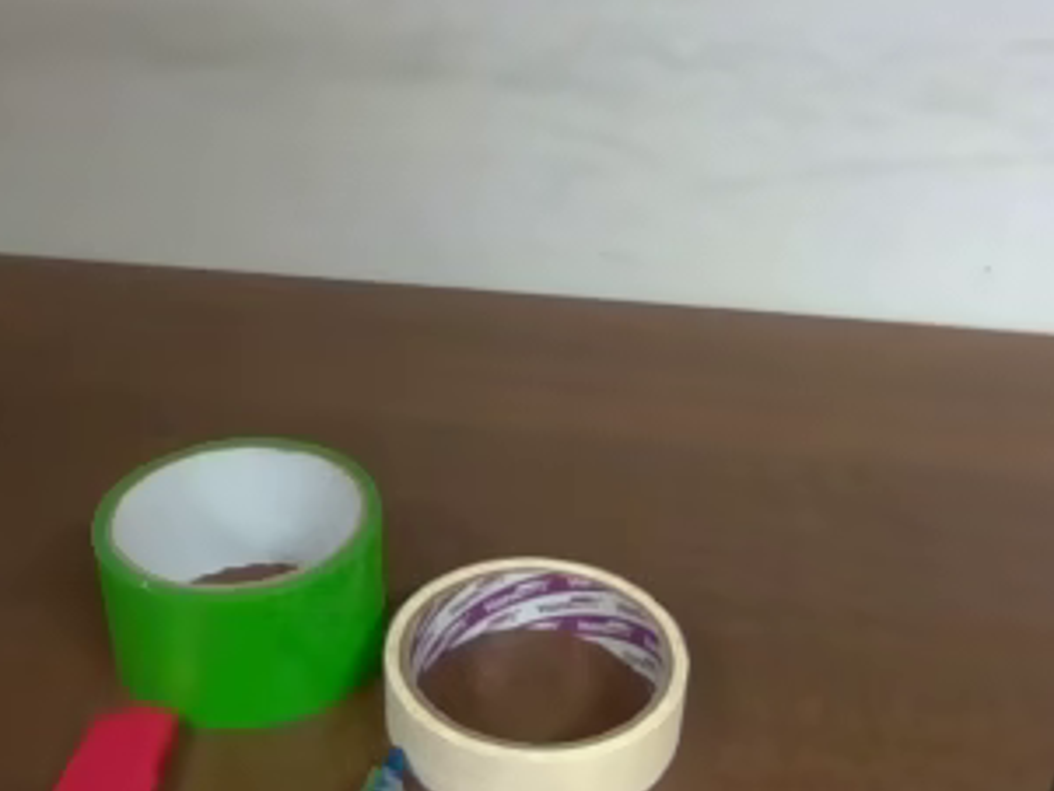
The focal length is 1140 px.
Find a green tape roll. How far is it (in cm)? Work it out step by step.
Position in the image: (243, 645)
Endpoints: (104, 589), (381, 576)
Span in pixels = √((381 − 104)² + (589 − 576)²) = 277 px
Physical span ≈ 8.1 cm
Distance = focal length × physical span ÷ span in pixels = 1140 × 8.1 ÷ 277 = 33.3 cm
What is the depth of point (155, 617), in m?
0.327
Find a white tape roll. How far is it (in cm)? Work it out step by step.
Position in the image: (537, 785)
Endpoints: (386, 691), (684, 691)
Span in pixels = 684 − 386 = 298 px
Physical span ≈ 8.4 cm
Distance = focal length × physical span ÷ span in pixels = 1140 × 8.4 ÷ 298 = 32.1 cm
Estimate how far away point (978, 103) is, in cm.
54.9
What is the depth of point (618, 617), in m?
0.368
